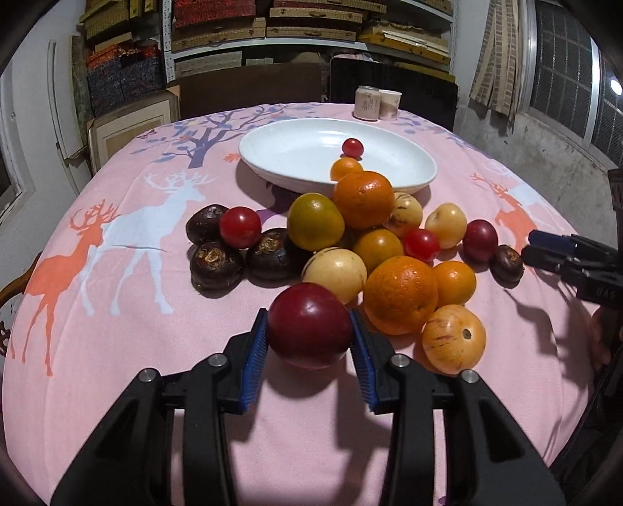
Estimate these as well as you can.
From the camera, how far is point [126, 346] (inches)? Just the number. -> 4.7
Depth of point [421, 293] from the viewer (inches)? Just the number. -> 4.7
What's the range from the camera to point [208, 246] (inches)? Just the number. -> 6.3
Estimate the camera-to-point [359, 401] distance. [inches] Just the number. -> 4.4
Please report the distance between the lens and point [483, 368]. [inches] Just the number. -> 4.6
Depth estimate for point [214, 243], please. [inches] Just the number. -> 6.4
